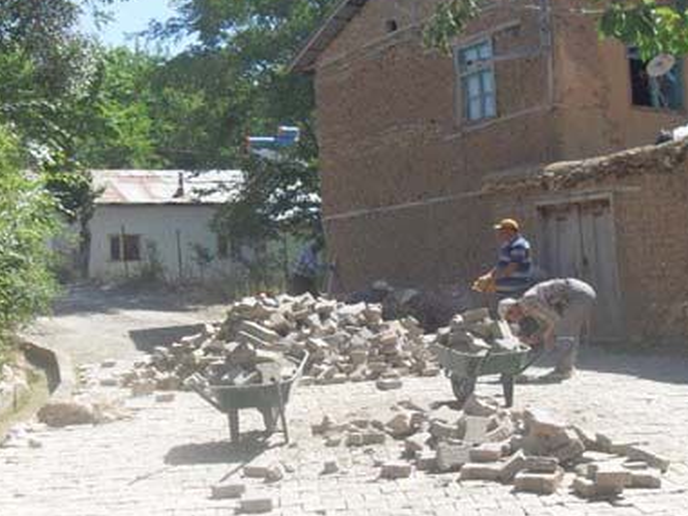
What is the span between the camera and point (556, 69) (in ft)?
53.1

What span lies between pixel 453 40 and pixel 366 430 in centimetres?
1127

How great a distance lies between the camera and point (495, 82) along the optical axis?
1754 cm

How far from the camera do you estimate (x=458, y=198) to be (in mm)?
18424

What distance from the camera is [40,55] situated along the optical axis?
14301 mm

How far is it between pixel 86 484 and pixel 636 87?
12.4m

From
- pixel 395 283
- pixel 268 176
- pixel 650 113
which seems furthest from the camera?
pixel 268 176

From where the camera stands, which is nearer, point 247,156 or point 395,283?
point 395,283

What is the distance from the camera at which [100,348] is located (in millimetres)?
18290

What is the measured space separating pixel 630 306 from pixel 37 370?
28.1ft

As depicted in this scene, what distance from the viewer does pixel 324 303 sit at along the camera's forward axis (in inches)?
566

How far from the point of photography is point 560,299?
35.9 feet

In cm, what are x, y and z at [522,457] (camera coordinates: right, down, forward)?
(118, 132, 683)

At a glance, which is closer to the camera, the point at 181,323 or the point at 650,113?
the point at 650,113

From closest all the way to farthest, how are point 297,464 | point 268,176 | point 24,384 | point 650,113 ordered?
point 297,464, point 24,384, point 650,113, point 268,176

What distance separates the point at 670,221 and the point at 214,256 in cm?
2717

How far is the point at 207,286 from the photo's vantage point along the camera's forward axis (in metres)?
31.3

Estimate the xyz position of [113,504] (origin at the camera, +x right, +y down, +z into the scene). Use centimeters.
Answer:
(-148, 158, 682)

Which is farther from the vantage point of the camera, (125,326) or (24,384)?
(125,326)

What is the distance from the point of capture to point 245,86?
102 feet

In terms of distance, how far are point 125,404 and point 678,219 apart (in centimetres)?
712

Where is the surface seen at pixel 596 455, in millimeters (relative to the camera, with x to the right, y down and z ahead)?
(1752, 1371, 7123)

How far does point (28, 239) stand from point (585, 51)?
1005cm
